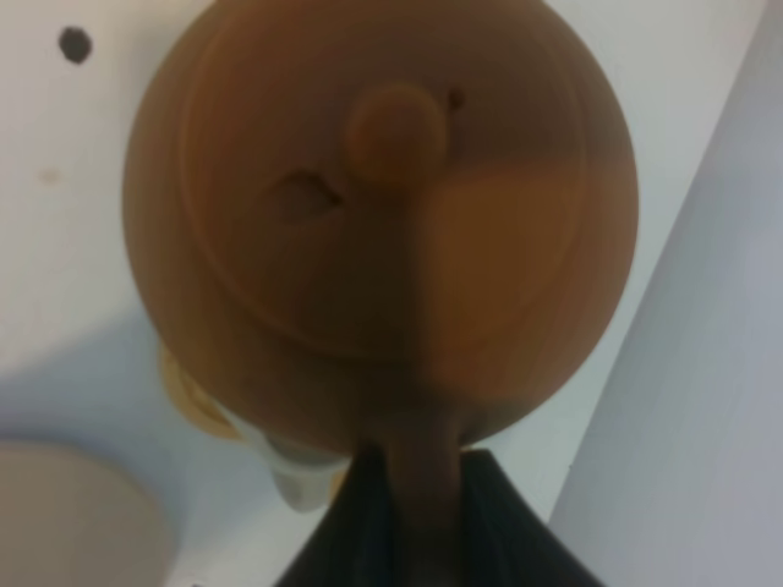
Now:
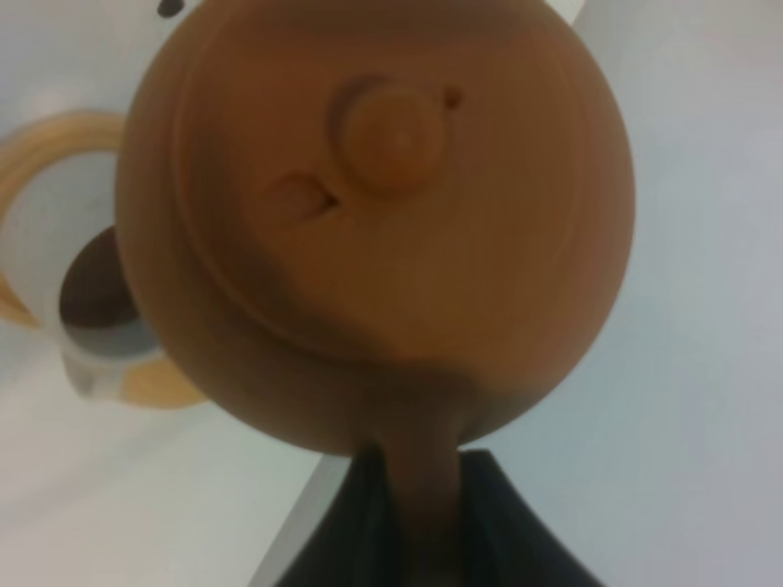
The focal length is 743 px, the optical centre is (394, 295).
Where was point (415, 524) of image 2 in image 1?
moved
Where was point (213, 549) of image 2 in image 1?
out of view
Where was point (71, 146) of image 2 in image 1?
hidden
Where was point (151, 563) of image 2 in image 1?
out of view
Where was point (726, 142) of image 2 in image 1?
out of view
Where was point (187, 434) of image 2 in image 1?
hidden
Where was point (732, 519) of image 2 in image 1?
out of view
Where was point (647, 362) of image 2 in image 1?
out of view
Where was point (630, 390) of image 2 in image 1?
out of view
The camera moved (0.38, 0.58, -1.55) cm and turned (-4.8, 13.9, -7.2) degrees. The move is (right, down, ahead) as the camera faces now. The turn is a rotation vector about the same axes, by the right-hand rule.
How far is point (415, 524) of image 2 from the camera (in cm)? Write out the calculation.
Same point in image 1: it moved, so can't triangulate
Estimated depth ≈ 9.9 cm
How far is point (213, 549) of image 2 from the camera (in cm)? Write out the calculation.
Same point in image 1: out of view, so can't triangulate
Estimated depth ≈ 38.5 cm
